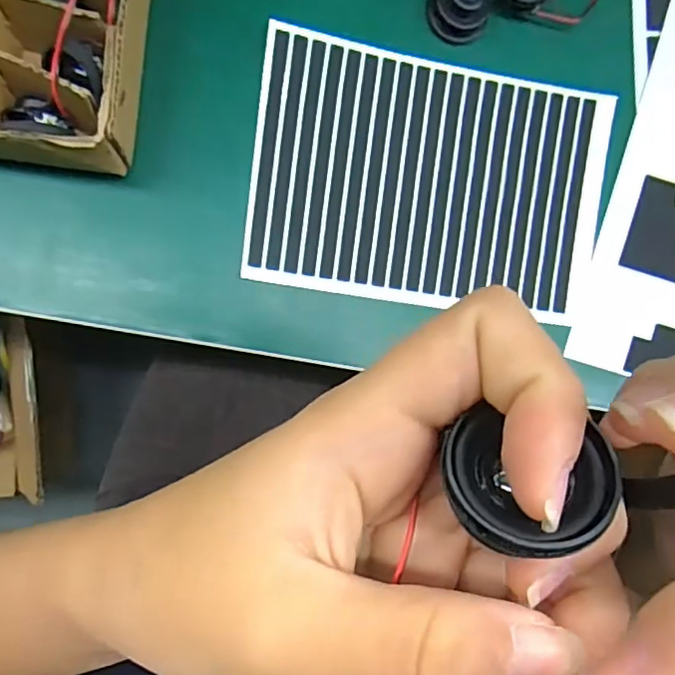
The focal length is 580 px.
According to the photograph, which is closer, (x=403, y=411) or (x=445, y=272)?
(x=403, y=411)

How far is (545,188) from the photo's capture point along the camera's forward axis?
314 millimetres

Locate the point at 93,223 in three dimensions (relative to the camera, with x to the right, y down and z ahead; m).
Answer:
(-0.116, -0.052, 0.288)

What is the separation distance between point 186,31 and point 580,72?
0.657 ft

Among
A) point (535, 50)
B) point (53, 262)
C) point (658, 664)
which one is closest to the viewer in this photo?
point (658, 664)

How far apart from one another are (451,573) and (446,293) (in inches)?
7.91

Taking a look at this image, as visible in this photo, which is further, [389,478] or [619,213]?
[619,213]

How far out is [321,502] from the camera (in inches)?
4.10

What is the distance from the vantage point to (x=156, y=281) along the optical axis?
0.289m

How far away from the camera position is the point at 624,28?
323 millimetres

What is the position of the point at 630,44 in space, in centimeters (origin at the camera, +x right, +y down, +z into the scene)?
(15.4, -15.2, 32.2)

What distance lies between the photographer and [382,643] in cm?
9.1

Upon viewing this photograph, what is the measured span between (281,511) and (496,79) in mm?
278

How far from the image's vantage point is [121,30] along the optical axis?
0.249 m

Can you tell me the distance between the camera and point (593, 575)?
109 mm

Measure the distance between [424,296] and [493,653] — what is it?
224 mm

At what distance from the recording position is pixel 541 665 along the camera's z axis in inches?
3.77

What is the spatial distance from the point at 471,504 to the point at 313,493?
2.8 centimetres

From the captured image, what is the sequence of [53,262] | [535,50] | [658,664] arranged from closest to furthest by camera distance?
1. [658,664]
2. [53,262]
3. [535,50]

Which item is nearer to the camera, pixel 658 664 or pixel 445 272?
pixel 658 664

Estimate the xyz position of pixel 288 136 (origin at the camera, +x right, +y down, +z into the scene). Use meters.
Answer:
(-0.024, -0.097, 0.301)

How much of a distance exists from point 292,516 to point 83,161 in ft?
0.704

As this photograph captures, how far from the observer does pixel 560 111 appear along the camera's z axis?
1.036ft
